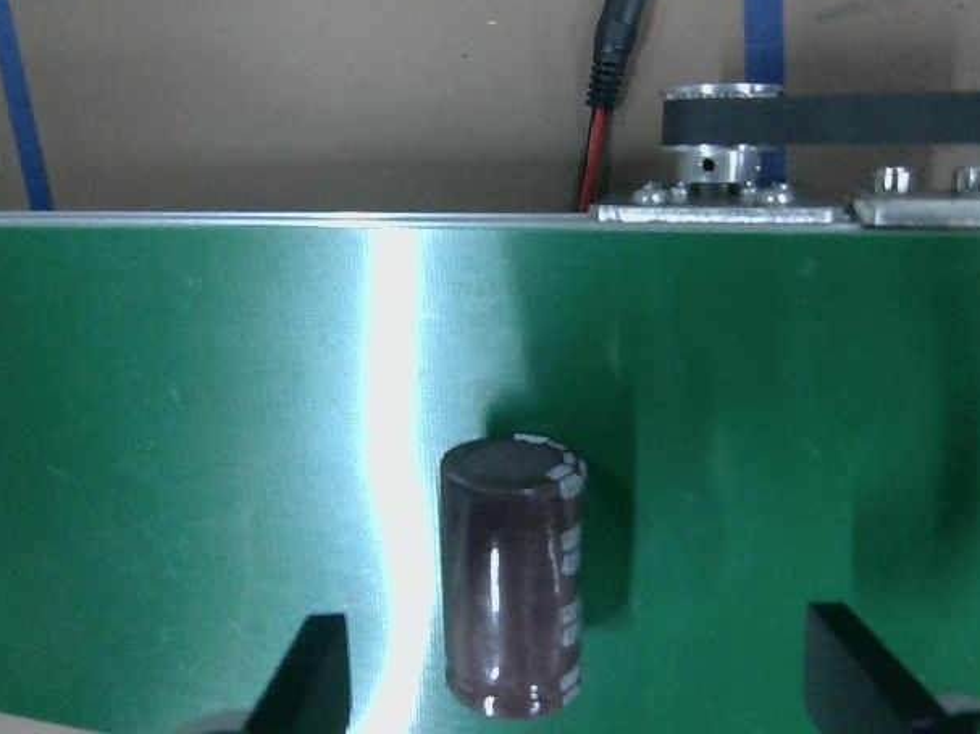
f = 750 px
Query: Tell me which way, left or right, the TCP should go for the capacitor at column 509, row 491.
Result: left
Query: How far is the capacitor at column 509, row 491 displaced vertically from the end effector's aim, in the end effector frame?
Result: 34 millimetres up
